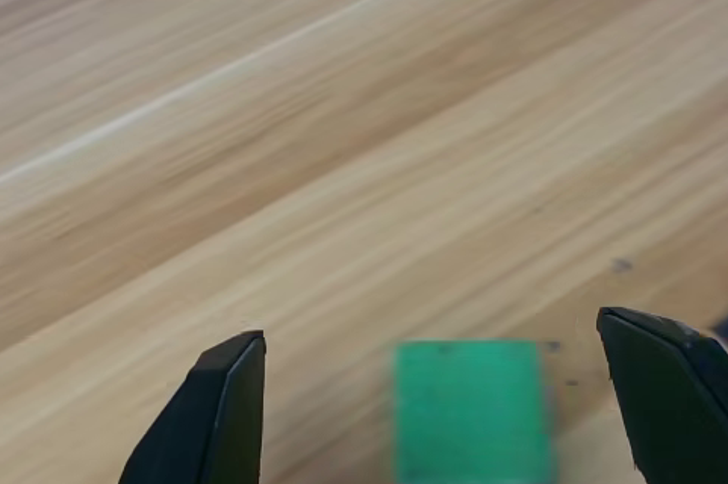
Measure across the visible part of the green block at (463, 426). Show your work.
Real span ≈ 3.8 cm
Endpoints: (397, 426), (548, 426)
Span in the image = 548 - 397 = 151 px
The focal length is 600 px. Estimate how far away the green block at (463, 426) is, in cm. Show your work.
Depth = focal length × real span / span in the image = 600 × 3.8 / 151 = 15.1 cm
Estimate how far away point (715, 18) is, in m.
0.271
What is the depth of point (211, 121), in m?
0.271
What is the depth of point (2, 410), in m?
0.211
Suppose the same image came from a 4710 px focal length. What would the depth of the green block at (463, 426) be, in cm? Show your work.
Depth = focal length × real span / span in the image = 4710 × 3.8 / 151 = 118.5 cm
